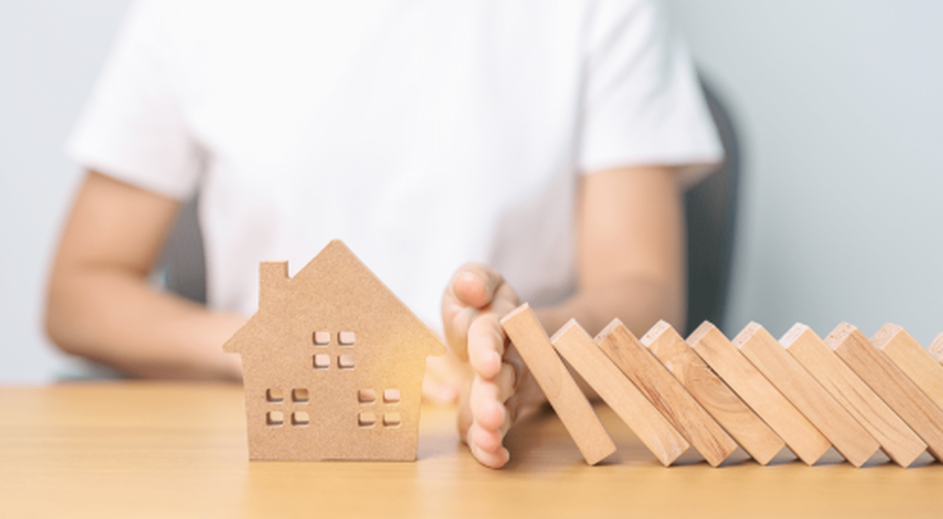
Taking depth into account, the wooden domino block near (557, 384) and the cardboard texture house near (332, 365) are 9.7 cm apart.
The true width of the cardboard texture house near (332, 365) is 8.7 cm.
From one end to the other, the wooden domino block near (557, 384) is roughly 7.4 cm.
